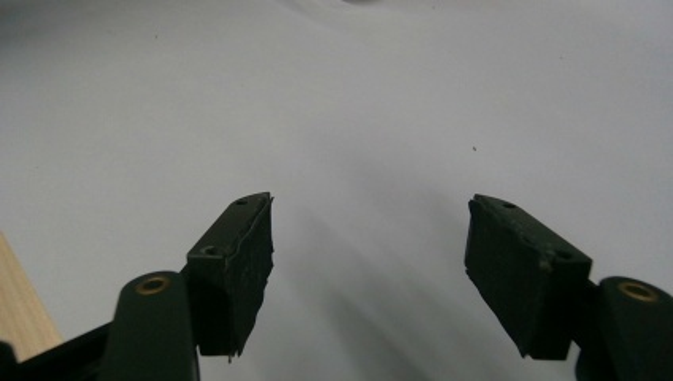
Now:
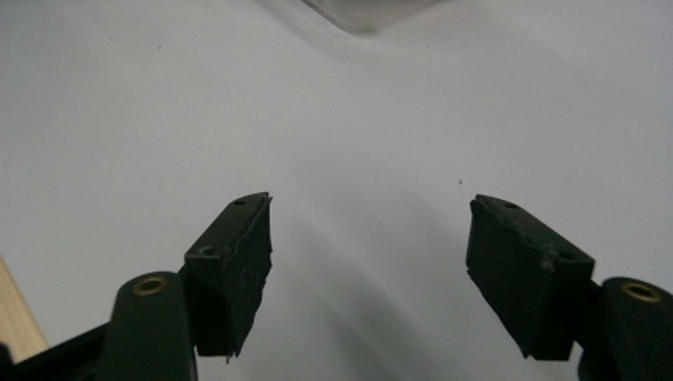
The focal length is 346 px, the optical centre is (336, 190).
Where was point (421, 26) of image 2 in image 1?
out of view
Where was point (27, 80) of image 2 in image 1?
[35, 79]
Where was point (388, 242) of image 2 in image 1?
[396, 230]
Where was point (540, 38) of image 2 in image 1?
out of view
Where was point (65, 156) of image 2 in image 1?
[73, 154]
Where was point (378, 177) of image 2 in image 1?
[385, 162]
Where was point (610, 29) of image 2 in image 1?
out of view
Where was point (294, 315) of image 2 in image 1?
[300, 308]
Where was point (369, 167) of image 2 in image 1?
[375, 152]
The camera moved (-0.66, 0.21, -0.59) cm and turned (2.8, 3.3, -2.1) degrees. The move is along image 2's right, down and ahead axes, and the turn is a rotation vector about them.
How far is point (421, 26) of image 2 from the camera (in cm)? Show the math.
In image 1: out of view, so can't triangulate
Estimated depth ≈ 24.7 cm
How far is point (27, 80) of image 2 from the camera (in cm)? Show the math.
In image 1: (35, 79)
Lens distortion: small
Without the rotation = (35, 79) rotated by (-2.8, -3.3, 2.1) degrees = (8, 80)
Shift in x = 8 - 27 = -19 px
Pixels from centre = 8 - 336 = -328 px
Depth = (focal length · move right - pixels from centre · move ahead) / shift = (346 · (-0.66) - (-328) · (-0.59)) / (-19) = (-228.36 - 193.52) / (-19) = -421.88 / (-19) = 22.2 cm
